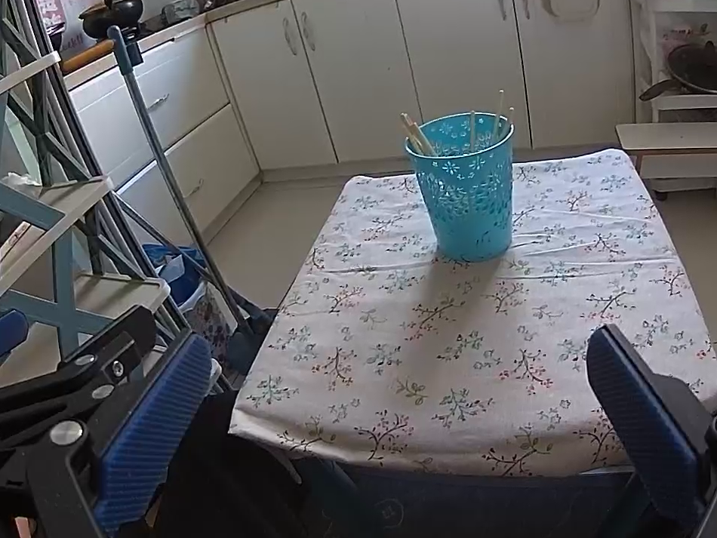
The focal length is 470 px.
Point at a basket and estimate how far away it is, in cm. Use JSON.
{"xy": [465, 188], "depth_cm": 53.5}
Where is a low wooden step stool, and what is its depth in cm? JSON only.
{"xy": [641, 140], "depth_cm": 110.8}
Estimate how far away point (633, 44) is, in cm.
128.1
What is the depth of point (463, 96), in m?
1.548
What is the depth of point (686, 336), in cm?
39.8
